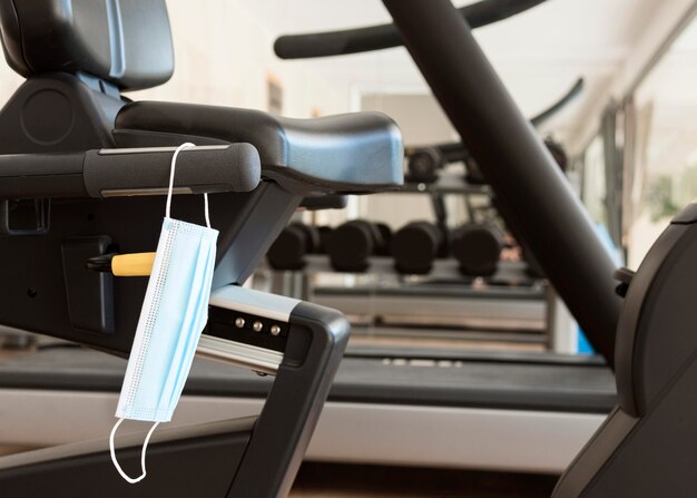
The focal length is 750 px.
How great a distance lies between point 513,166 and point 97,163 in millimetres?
695

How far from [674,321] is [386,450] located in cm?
88

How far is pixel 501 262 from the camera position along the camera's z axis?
10.2ft

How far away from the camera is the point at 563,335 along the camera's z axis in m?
3.12

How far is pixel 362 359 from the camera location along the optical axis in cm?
218

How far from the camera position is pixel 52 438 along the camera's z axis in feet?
5.40

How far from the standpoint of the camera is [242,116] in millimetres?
770

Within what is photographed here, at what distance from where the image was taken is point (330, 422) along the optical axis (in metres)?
1.57

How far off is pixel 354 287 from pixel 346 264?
5.49ft

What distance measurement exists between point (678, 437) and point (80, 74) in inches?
31.0

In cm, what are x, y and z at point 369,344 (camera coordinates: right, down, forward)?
(7, 34, 266)

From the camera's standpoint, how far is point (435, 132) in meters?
4.09

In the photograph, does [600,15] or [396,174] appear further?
[600,15]

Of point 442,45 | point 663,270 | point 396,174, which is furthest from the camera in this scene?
point 442,45

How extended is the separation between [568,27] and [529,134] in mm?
3497

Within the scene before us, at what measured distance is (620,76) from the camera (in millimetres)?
4914

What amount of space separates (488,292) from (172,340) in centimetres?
443

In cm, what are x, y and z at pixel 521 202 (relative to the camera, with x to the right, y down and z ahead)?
(28, -8, 122)

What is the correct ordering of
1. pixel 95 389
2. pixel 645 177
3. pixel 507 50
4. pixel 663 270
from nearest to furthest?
pixel 663 270 → pixel 95 389 → pixel 507 50 → pixel 645 177

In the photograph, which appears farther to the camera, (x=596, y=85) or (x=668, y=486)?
(x=596, y=85)

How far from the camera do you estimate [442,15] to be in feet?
3.75

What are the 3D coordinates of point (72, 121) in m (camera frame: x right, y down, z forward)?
(-0.32, -0.15, 0.88)

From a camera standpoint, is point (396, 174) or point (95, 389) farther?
point (95, 389)
